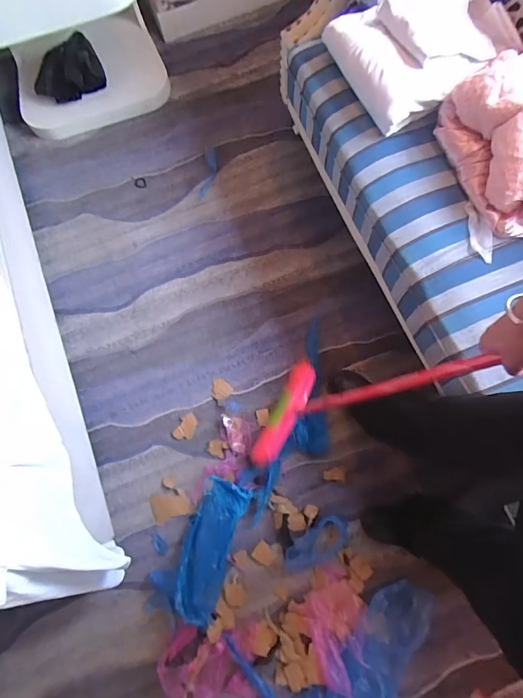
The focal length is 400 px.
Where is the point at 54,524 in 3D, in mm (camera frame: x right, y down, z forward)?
(-421, 357, 820)

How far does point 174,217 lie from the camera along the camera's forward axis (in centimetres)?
137.0

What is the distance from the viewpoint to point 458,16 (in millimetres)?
990

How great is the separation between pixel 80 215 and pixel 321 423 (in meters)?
1.069

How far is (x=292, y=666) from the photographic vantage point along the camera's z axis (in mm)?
1015

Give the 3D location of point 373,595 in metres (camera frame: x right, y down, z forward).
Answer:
(0.292, 0.641, 1.050)

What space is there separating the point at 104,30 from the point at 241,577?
1.747m

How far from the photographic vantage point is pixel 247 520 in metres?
1.112

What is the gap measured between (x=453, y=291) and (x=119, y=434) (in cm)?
98.9

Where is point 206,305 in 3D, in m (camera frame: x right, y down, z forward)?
(-0.181, -0.144, 1.319)

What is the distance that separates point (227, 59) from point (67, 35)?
1.825ft

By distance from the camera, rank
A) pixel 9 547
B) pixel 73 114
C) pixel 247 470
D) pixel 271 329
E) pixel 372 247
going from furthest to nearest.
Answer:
1. pixel 73 114
2. pixel 271 329
3. pixel 247 470
4. pixel 372 247
5. pixel 9 547

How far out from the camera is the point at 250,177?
1.421m

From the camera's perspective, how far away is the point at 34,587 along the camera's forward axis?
0.770 meters

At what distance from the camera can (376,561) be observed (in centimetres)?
109.9

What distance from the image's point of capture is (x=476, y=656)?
103.5 centimetres

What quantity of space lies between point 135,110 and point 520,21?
1179mm

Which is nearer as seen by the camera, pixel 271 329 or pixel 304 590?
pixel 304 590

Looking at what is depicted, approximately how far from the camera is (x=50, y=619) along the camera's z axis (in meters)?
1.060

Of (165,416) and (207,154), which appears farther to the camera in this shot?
(207,154)

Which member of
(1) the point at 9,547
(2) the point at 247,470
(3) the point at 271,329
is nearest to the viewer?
(1) the point at 9,547

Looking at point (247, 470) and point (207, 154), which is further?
point (207, 154)

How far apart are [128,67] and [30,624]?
1.737 meters
